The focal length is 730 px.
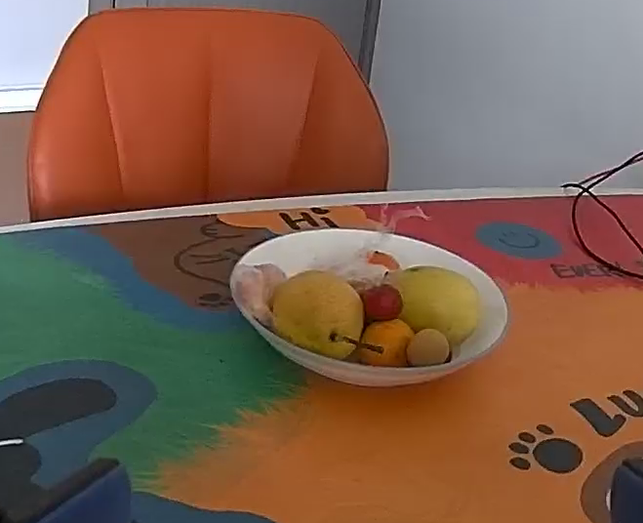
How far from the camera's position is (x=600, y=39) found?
1.340m

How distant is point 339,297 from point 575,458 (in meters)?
0.187

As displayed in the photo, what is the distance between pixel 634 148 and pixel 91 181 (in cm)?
97.9

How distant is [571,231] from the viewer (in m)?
0.783

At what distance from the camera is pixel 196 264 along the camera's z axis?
62.1cm

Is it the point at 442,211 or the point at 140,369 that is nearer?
the point at 140,369

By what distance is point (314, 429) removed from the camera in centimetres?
44.3

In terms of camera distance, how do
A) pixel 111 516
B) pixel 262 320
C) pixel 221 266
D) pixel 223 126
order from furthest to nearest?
pixel 223 126
pixel 221 266
pixel 262 320
pixel 111 516

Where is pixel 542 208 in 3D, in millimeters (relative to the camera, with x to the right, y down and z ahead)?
(263, -65, 839)

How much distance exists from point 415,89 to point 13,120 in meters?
1.125

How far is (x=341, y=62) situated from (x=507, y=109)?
0.788 meters

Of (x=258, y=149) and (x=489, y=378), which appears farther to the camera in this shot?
(x=258, y=149)

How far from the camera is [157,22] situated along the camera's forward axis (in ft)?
3.064

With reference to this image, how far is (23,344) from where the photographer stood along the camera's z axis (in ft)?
1.605

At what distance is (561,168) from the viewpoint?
4.877ft

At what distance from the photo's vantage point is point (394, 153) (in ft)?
7.082

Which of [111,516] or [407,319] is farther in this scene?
[407,319]

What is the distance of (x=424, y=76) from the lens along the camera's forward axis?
6.471 ft

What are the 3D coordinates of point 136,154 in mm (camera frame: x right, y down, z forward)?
(-243, -140, 923)

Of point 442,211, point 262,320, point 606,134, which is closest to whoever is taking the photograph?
point 262,320

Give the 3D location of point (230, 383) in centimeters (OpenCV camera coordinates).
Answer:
(-6.1, 8.1, 47.7)

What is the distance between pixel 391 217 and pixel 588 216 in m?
0.259

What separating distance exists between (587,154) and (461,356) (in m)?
1.067
